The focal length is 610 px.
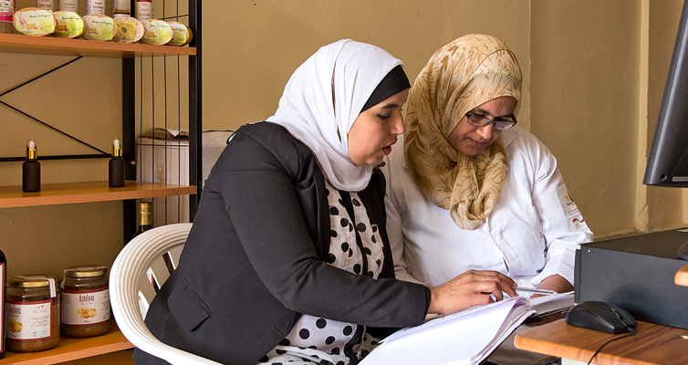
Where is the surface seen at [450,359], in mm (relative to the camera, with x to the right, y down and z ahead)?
(165, 274, 951)

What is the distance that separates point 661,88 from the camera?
15.2 feet

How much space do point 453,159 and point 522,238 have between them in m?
0.29

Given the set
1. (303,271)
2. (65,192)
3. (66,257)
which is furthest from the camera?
(66,257)

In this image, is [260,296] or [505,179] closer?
[260,296]

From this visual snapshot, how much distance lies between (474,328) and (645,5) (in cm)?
426

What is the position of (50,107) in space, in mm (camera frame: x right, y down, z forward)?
(-929, -238, 1943)

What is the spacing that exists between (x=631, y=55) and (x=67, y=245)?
4027 millimetres

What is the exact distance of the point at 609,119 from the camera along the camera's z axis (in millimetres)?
4277

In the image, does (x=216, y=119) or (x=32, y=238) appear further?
(x=216, y=119)

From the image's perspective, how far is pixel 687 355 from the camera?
0.78 m

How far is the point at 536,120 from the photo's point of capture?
3619 millimetres

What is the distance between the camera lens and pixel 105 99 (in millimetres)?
2057

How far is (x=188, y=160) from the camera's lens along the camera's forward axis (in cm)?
191

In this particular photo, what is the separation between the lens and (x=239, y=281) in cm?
121

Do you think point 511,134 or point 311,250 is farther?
point 511,134

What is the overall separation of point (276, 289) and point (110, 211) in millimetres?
1184

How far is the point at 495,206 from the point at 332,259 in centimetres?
65

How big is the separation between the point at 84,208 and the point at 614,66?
366 centimetres

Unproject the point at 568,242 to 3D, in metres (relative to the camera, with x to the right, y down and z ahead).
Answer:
(0.62, 0.16, 1.69)

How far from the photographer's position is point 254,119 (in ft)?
7.88

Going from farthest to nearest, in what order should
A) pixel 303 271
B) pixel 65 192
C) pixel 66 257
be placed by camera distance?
pixel 66 257 > pixel 65 192 > pixel 303 271

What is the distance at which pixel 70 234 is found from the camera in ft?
6.58
